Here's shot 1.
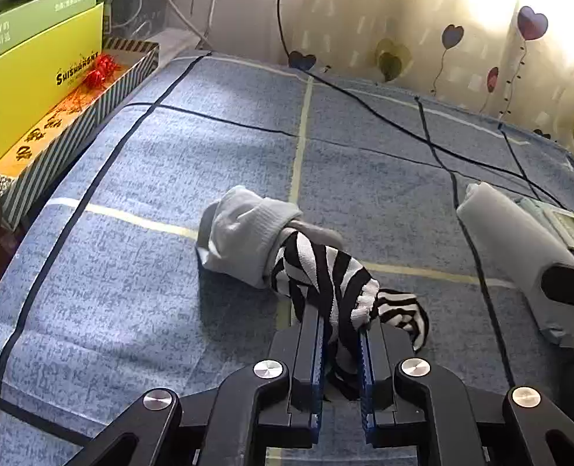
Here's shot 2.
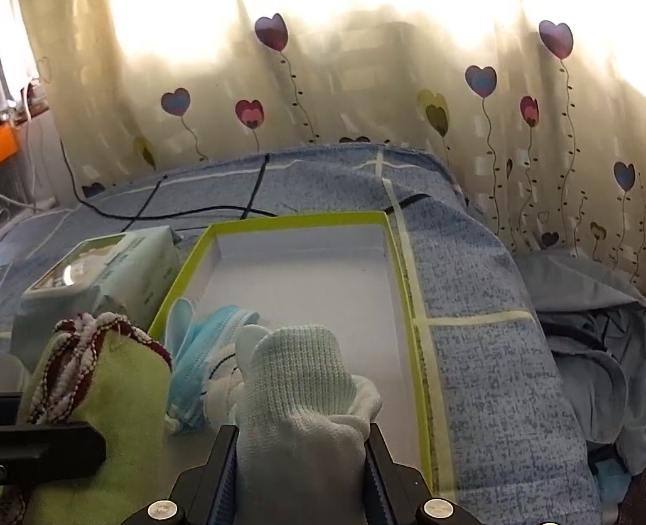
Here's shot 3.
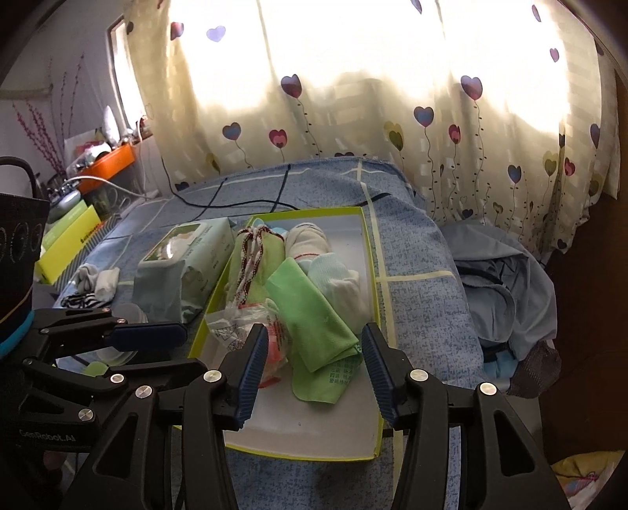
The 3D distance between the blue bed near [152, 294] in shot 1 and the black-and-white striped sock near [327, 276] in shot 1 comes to 145 mm.
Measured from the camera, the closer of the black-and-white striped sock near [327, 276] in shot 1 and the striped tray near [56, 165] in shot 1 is the black-and-white striped sock.
